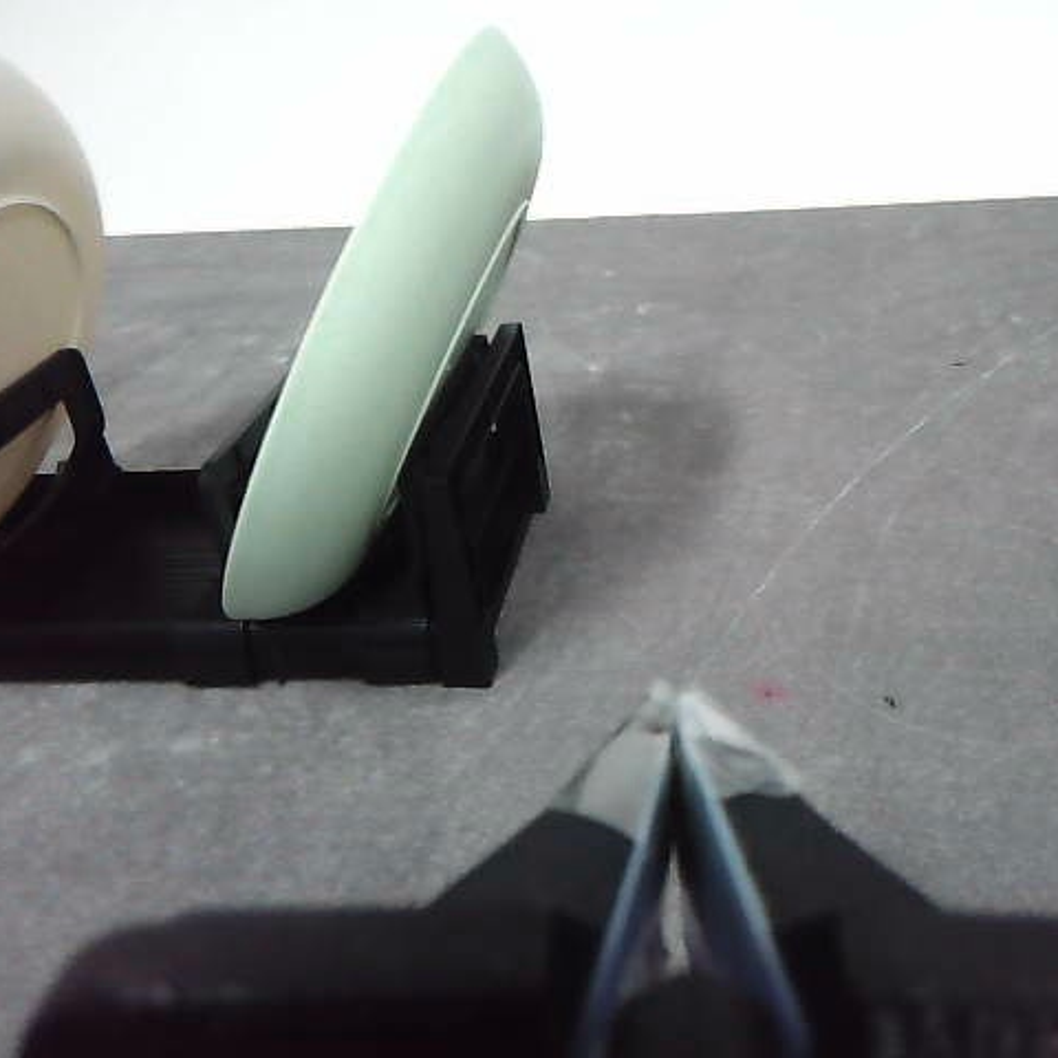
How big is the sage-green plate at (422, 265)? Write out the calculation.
True span ~ 17.4 cm
Edge pixels: (248, 617), (521, 64)
Span in the image = sqrt((521 - 248)**2 + (617 - 64)**2) = 617 px
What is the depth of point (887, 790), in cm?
27.4
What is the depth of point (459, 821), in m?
0.276
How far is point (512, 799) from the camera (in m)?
0.281
